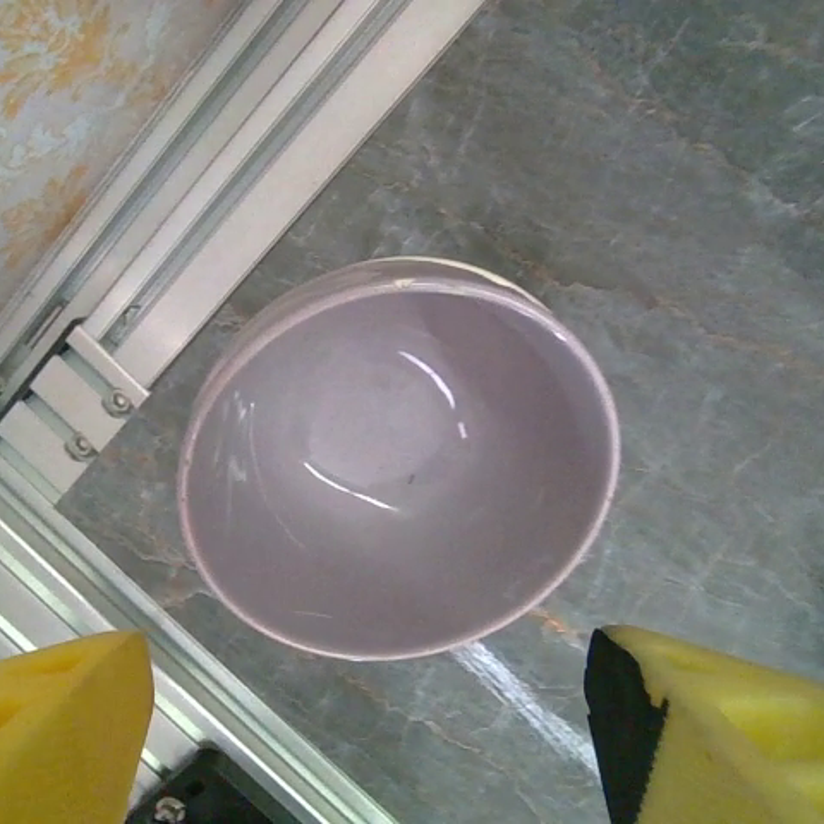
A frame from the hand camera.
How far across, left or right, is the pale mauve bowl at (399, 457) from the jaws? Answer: Probably 1.3 centimetres right.
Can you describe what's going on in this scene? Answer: A glossy, pale purple bowl sits on a grey, marble-patterned surface next to a frame of silver metal rails. Two yellow gripper fingers reach in from the bottom corners, one with a black patch on it. A bit of orange and white patterned surface shows in the top left corner.
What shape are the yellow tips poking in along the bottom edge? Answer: They are wedge-shaped, narrowing toward their upper ends.
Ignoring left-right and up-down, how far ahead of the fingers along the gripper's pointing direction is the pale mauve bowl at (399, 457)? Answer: The pale mauve bowl at (399, 457): 14.0 centimetres.
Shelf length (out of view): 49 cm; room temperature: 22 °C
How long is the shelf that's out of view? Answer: The shelf is 49 cm long.
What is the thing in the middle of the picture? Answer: A pale purple bowl.
